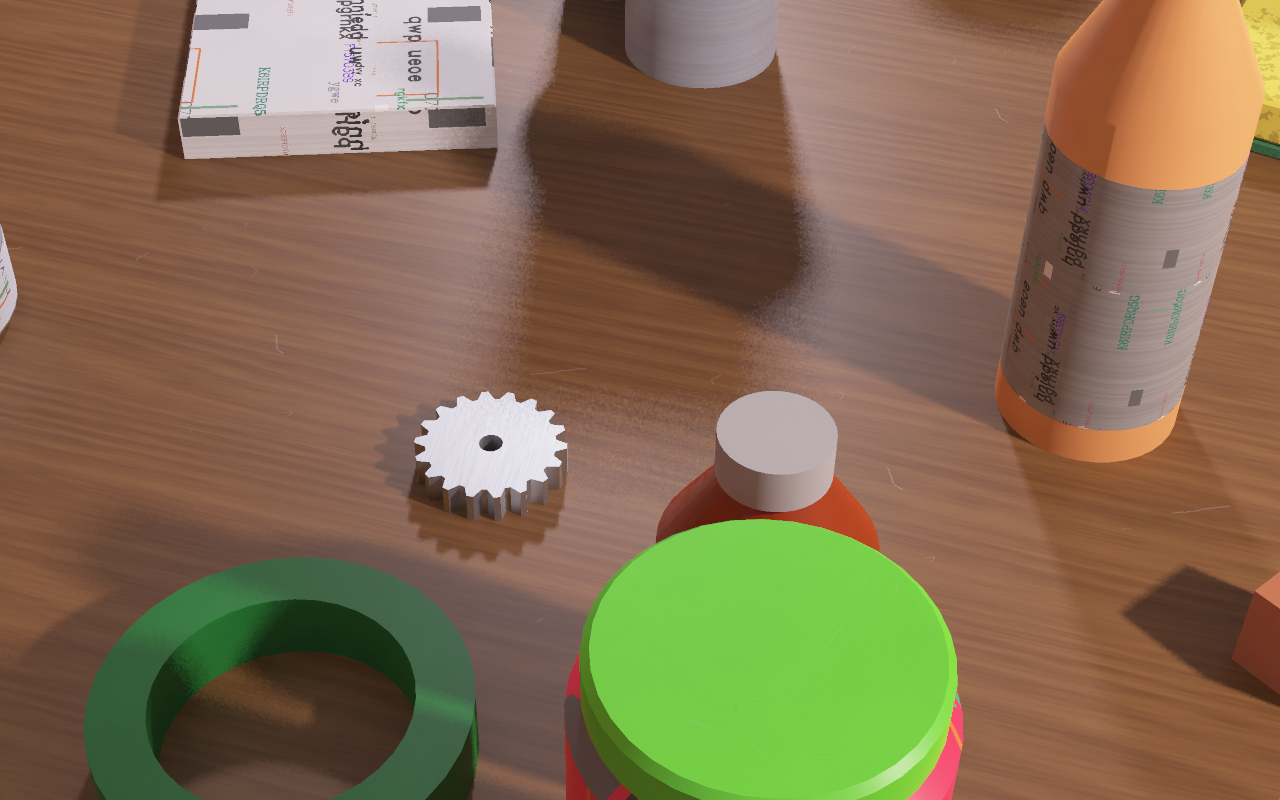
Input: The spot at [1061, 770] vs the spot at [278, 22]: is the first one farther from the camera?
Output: no
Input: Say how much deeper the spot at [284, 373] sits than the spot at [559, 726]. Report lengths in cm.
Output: around 11.3 centimeters
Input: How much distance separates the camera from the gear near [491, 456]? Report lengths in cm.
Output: around 64.3 centimeters
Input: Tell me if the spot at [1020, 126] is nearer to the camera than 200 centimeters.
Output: yes
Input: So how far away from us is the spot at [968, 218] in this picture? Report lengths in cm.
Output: around 76.0 centimeters
